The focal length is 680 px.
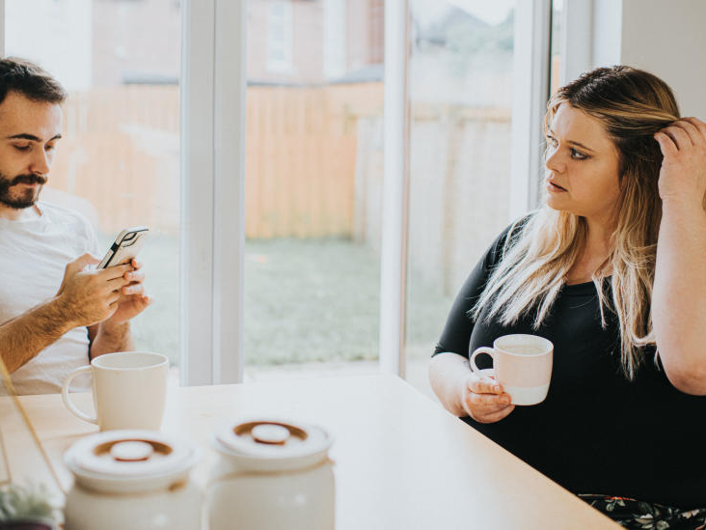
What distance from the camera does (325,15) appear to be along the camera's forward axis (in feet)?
9.69

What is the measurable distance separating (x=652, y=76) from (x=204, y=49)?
1142 millimetres

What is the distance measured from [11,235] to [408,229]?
116 centimetres

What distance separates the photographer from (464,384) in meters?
1.29

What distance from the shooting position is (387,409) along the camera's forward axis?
118 cm

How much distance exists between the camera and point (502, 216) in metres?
2.30

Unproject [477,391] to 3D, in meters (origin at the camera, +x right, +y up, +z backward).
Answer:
(0.21, -0.21, -1.15)

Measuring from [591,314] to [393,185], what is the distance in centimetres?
101

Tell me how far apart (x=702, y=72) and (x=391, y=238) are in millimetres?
1039

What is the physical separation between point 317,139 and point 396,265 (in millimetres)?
1348

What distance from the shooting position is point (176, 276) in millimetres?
1954

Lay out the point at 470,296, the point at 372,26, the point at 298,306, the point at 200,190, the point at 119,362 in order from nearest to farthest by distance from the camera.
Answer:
the point at 119,362 < the point at 470,296 < the point at 200,190 < the point at 372,26 < the point at 298,306

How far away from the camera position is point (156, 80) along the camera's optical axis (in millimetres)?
1889

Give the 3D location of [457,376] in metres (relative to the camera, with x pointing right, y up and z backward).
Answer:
(0.21, -0.22, -1.35)

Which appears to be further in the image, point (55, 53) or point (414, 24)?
point (414, 24)

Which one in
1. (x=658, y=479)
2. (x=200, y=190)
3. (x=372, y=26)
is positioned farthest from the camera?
(x=372, y=26)

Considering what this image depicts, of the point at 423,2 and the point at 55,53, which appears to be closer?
the point at 55,53

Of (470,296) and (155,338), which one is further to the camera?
(155,338)

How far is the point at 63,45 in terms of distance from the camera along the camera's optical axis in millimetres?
1802

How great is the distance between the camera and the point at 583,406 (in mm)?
1259

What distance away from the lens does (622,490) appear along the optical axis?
1.21 m

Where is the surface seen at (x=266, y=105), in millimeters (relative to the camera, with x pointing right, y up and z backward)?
(-386, 711, -3043)

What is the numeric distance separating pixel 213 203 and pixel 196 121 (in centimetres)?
23
